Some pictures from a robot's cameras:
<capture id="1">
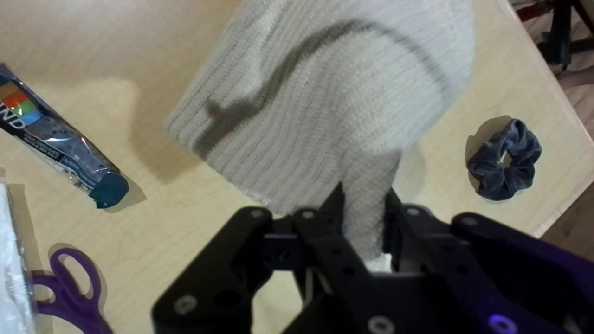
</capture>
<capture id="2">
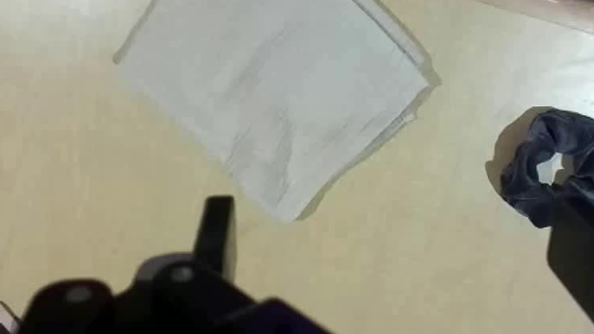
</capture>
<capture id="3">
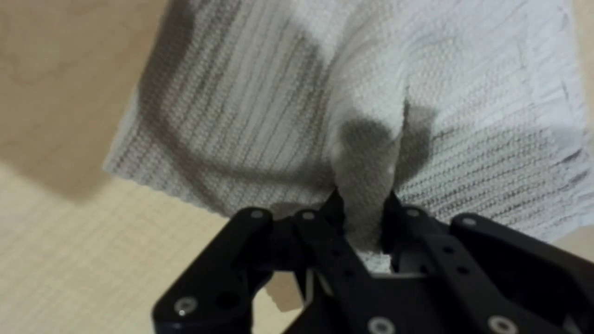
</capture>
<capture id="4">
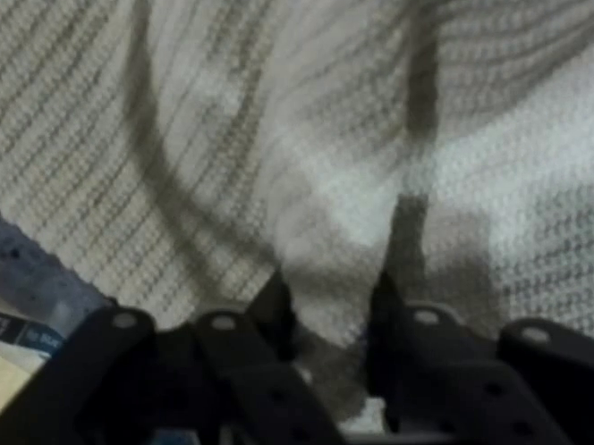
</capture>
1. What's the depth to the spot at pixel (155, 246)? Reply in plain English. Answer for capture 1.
36.3 cm.
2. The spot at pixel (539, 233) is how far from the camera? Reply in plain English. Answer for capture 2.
I'd estimate 52.2 cm.
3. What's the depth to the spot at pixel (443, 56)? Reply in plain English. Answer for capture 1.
About 15.5 cm.
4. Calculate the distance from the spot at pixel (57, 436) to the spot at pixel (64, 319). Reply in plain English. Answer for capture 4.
Approximately 9.3 cm.
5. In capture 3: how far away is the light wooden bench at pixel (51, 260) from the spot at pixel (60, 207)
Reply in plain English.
Roughly 3.6 cm in a straight line.
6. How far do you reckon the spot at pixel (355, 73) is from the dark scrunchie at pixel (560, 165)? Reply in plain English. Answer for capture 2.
Estimated: 18.9 cm.
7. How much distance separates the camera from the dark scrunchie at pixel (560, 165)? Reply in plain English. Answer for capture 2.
About 49.7 cm.
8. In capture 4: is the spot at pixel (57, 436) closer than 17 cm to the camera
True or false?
true
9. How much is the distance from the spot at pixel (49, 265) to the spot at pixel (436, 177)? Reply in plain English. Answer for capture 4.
About 10.6 cm.
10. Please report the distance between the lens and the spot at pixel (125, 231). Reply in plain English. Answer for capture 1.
It's about 35.7 cm away.
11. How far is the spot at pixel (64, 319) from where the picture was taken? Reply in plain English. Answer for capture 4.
About 17.7 cm.
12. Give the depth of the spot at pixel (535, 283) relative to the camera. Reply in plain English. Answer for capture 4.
17.0 cm from the camera.
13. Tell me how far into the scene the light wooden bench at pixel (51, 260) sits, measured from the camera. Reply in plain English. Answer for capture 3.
19.1 cm.
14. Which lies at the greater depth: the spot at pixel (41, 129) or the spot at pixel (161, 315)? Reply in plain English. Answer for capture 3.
The spot at pixel (41, 129), it's more distant.
